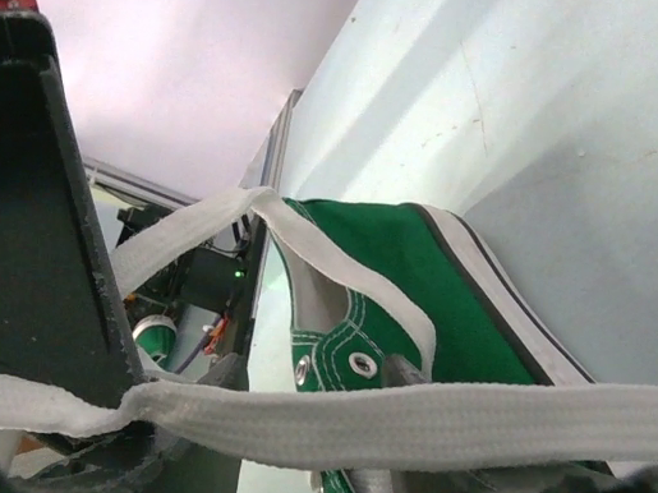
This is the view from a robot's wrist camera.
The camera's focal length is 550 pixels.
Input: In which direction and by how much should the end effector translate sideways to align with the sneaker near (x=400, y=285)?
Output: My estimate is 3 centimetres to the right.
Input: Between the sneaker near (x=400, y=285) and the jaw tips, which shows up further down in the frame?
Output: In the frame, the jaw tips appear further down.
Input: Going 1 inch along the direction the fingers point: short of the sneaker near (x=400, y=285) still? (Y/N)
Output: Y.
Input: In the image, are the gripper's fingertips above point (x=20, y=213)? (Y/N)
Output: N.
